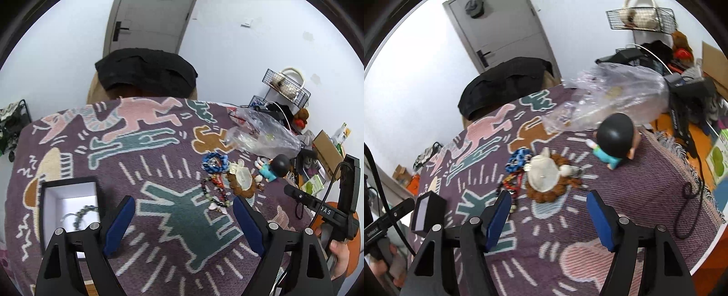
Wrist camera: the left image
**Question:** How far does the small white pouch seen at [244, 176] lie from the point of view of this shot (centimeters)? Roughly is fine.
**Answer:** 31

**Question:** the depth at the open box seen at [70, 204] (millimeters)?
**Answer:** 172

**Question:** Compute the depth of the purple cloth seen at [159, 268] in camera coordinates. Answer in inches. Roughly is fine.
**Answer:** 6

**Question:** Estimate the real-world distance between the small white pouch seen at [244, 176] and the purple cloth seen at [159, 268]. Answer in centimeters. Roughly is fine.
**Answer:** 26

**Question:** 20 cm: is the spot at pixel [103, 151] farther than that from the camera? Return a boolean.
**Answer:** True

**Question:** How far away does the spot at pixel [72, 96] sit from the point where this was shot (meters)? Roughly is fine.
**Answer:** 1.08

